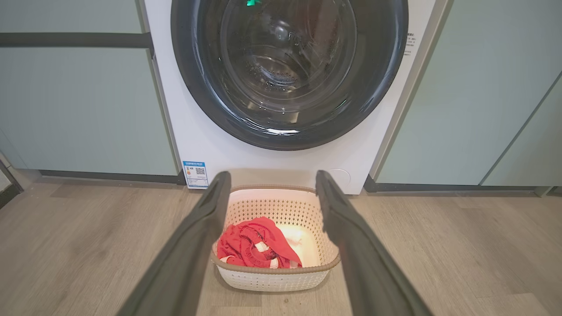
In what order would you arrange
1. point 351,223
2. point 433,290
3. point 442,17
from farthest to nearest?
point 433,290 → point 442,17 → point 351,223

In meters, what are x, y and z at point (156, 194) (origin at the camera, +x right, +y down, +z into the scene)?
(-0.426, 0.150, 0.741)

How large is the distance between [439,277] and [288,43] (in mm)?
710

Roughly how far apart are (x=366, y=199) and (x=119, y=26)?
853mm

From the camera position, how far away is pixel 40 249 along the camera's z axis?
0.560 metres

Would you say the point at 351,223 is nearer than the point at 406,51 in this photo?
Yes

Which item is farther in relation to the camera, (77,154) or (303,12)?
(77,154)

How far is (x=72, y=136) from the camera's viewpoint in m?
0.605

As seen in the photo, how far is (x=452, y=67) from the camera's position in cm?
50.6

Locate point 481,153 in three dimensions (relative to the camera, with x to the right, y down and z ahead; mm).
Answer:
(651, 9, 676)

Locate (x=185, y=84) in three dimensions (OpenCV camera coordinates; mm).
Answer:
(-214, -152, 494)

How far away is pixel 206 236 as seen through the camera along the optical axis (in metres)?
0.074

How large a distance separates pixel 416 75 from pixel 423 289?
0.538 meters

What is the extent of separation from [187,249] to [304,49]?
0.515 m

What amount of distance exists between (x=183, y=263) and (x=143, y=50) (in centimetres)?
56.3

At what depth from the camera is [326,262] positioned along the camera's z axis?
19.90 inches

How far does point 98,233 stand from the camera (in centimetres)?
61.5

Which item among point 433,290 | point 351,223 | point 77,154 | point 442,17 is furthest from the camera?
point 77,154

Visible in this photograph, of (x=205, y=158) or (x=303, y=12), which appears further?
(x=205, y=158)

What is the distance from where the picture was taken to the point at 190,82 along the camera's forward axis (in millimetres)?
495

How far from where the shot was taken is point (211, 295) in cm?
49.4

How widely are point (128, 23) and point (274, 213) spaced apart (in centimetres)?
57.2

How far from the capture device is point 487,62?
0.501 meters
